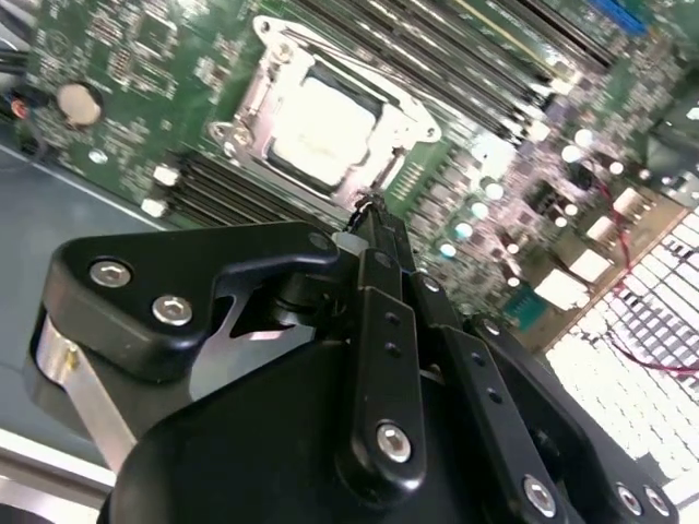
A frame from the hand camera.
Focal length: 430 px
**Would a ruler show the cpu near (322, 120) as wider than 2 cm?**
Yes.

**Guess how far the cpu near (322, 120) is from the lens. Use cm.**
Estimated at 21.4 cm.

